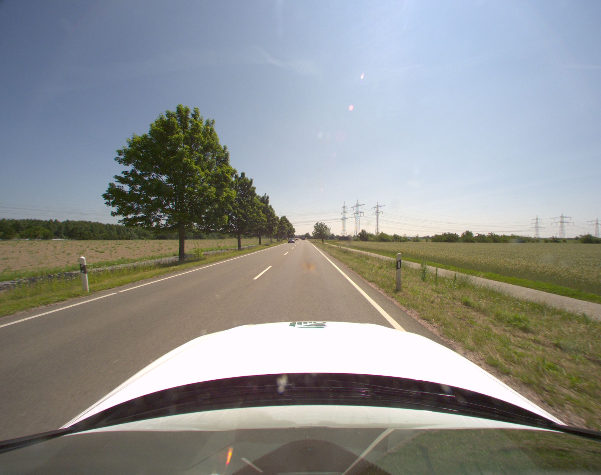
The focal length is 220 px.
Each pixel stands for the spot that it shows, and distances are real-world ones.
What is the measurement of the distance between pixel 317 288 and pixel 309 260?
856cm

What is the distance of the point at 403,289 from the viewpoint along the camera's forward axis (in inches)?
256

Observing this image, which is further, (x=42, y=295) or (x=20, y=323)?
(x=42, y=295)

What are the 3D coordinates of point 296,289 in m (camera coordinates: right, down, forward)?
(-0.23, 1.55, 6.62)

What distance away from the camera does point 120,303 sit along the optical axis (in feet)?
17.9

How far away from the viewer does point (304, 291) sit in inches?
258

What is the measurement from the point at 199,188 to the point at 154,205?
438 cm

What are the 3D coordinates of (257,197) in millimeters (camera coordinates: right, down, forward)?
(-7303, -5852, 34546)

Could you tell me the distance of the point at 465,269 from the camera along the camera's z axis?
16.7 metres

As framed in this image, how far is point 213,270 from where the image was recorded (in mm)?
10872

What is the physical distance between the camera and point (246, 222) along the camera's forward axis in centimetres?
3023

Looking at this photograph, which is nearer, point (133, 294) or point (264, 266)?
point (133, 294)

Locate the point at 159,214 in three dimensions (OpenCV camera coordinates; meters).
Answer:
(-10.60, -1.54, 16.44)

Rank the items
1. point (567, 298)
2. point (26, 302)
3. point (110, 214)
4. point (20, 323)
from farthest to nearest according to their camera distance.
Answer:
point (110, 214) > point (567, 298) > point (26, 302) > point (20, 323)

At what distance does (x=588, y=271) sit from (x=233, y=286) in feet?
52.3

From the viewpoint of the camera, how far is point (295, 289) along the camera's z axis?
6614 millimetres

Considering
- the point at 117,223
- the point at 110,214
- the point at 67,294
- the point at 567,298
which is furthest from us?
the point at 117,223

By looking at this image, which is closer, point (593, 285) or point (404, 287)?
point (404, 287)

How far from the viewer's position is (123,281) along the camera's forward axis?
815 cm

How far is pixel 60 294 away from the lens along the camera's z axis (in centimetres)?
620

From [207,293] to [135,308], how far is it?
5.31 ft

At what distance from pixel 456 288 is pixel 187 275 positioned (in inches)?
399

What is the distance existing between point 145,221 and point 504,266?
77.4 ft
